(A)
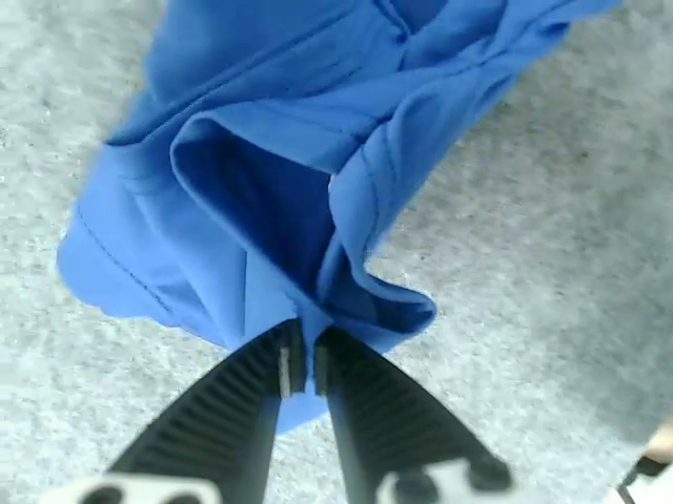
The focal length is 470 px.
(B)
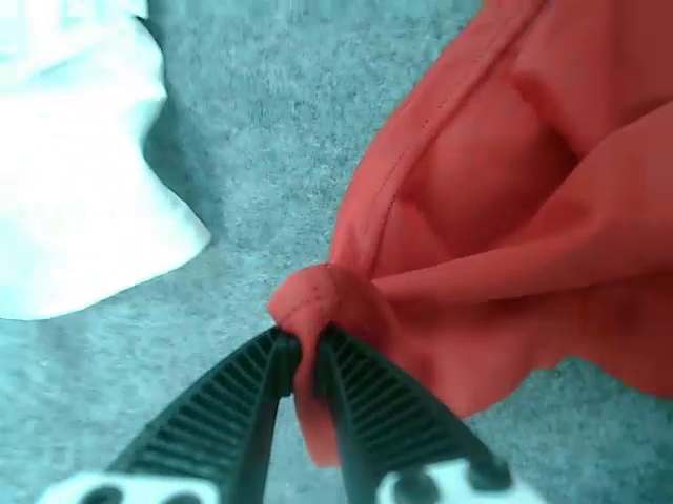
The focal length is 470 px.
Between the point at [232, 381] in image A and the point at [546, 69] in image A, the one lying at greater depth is the point at [546, 69] in image A.
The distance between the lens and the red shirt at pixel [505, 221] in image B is 16.3cm.
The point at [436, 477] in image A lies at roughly 7.5cm from the camera.
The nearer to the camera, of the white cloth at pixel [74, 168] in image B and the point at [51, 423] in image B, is the white cloth at pixel [74, 168] in image B.
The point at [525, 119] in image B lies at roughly 16.2cm from the camera.
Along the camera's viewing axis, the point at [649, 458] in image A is 20.3cm out.
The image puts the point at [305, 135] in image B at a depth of 19.6cm.
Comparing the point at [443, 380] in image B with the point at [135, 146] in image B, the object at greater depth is the point at [135, 146] in image B.
